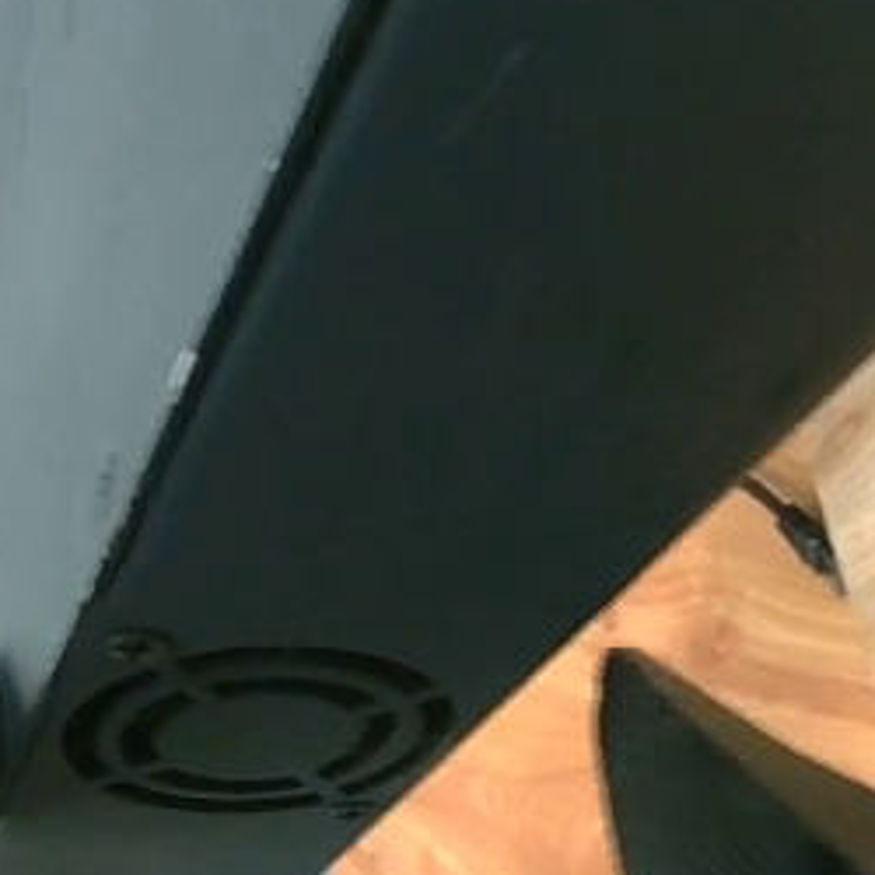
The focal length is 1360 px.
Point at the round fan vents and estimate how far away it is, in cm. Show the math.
Location: (250, 719)
Edge pixels: (74, 717), (444, 744)
Size in the image = sqrt((444 - 74)^2 + (744 - 717)^2) = 371 px
True size ≈ 3.7 cm
Depth = focal length * true size / size in the image = 1360 * 3.7 / 371 = 13.6 cm
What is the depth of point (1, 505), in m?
0.161
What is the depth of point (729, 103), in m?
0.072
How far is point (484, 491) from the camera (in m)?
0.100
